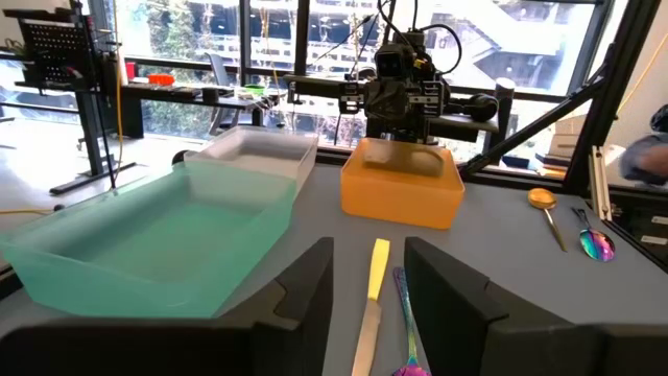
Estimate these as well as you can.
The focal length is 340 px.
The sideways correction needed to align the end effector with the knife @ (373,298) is 27mm to the right.
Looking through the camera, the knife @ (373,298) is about 351mm away.
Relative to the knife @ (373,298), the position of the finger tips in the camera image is higher.
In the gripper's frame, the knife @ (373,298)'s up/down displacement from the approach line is 168mm down.
